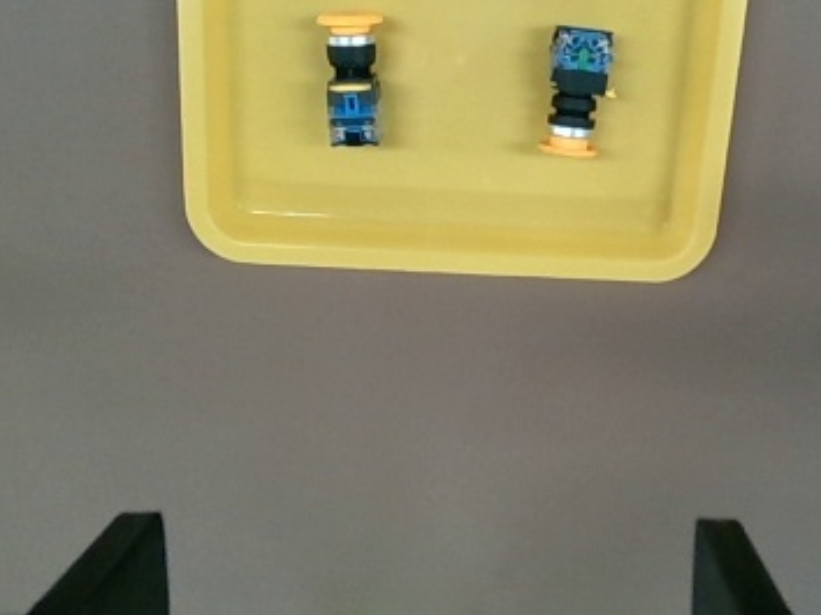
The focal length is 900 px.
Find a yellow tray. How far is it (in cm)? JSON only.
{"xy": [451, 242], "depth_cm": 58.0}
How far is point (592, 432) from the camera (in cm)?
63.6
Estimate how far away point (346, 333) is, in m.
0.609
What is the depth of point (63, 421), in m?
0.621
